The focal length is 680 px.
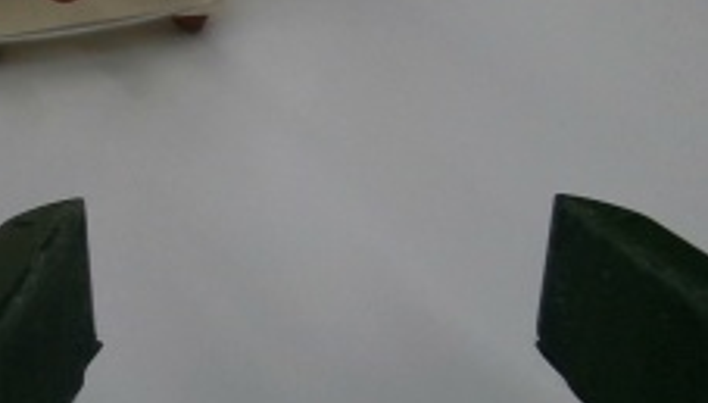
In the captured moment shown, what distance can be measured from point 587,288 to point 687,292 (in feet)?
0.057

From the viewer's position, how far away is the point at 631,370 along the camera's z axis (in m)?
0.089

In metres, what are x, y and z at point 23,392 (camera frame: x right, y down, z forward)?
(-0.037, 0.021, 0.071)

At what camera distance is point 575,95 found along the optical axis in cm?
29.5

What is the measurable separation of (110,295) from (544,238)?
0.149m

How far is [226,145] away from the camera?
258mm

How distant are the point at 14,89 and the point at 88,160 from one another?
0.180ft

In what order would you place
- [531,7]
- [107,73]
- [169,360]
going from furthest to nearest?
1. [531,7]
2. [107,73]
3. [169,360]

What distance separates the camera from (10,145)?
0.247 m

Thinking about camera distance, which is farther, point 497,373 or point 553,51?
point 553,51

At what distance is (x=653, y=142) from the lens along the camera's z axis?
283 mm

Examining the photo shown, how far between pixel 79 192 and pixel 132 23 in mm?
87

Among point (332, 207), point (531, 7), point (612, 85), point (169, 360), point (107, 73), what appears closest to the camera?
point (169, 360)

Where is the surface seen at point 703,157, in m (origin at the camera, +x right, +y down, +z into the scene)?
(0.132, -0.017, 0.280)

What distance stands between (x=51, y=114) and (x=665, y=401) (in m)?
0.243

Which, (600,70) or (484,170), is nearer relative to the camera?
(484,170)

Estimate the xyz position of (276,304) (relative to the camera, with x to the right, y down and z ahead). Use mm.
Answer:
(-26, 33, 219)

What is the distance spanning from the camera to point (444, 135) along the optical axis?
0.273 metres

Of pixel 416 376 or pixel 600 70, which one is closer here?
pixel 416 376

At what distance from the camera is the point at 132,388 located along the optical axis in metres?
0.196

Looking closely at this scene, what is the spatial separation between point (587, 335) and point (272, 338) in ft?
0.428

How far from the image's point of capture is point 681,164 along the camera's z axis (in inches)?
10.87

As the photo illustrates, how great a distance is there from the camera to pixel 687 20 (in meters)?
0.335
